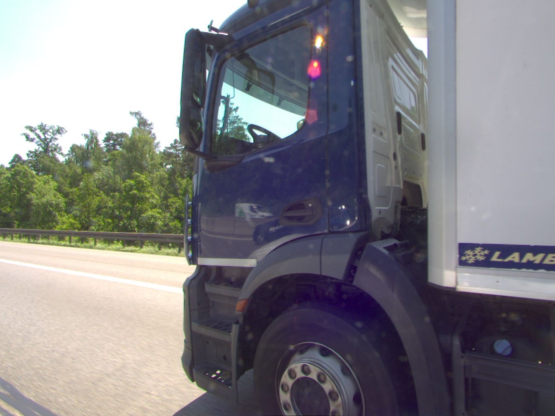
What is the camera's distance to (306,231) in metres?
1.98

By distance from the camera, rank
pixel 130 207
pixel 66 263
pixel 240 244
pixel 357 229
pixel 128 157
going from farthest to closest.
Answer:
1. pixel 128 157
2. pixel 130 207
3. pixel 66 263
4. pixel 240 244
5. pixel 357 229

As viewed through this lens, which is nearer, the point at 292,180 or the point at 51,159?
the point at 292,180

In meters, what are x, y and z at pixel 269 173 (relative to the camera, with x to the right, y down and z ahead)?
(-0.05, -0.21, 2.16)

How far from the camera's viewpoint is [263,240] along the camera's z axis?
2.20 m

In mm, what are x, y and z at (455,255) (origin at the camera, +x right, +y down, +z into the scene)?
(1113, 283, 2045)

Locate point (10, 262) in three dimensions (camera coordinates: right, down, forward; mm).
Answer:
(-8461, 1696, 11446)

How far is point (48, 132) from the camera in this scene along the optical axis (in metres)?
71.8

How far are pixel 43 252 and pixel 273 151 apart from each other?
15853 millimetres

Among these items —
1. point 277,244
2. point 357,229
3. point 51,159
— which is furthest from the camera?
point 51,159

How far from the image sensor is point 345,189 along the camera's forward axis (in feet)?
6.16

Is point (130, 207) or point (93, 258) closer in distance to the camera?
point (93, 258)

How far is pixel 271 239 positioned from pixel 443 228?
3.90ft

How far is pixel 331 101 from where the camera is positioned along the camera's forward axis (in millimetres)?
1919

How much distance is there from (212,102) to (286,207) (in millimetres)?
757

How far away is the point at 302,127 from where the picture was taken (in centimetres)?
199

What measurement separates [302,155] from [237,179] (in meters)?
0.54

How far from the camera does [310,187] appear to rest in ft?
6.49

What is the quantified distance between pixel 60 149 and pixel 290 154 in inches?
3327

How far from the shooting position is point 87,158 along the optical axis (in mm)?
56302

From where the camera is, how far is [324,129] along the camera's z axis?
1.93 metres

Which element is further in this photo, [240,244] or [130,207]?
[130,207]

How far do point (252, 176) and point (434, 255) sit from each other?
1.31 m
